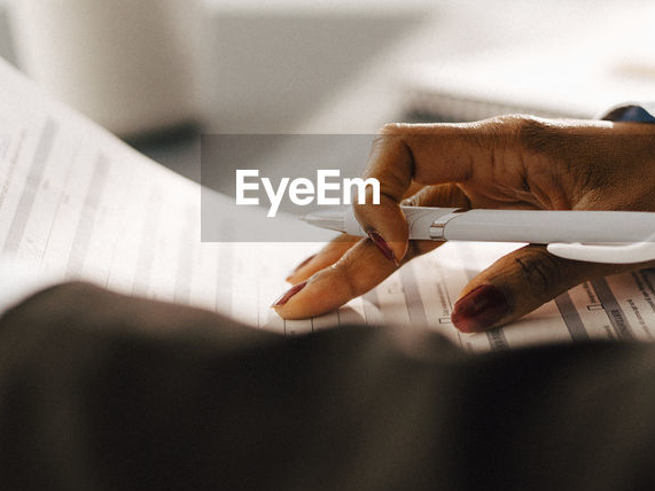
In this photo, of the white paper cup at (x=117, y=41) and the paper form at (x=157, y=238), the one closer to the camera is the paper form.
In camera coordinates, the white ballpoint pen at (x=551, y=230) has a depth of 53 cm.
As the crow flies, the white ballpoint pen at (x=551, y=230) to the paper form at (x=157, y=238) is 13 cm.
